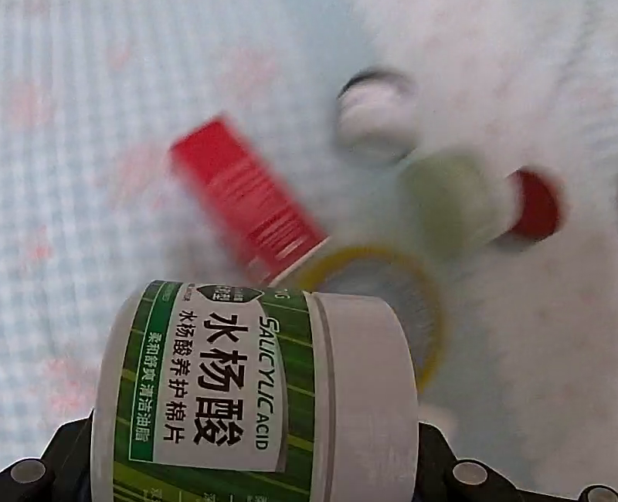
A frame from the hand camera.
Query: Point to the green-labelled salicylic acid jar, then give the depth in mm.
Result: [242, 438], 72 mm
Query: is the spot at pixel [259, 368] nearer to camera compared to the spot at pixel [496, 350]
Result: yep
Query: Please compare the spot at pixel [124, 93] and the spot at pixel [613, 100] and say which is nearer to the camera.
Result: spot at pixel [124, 93]
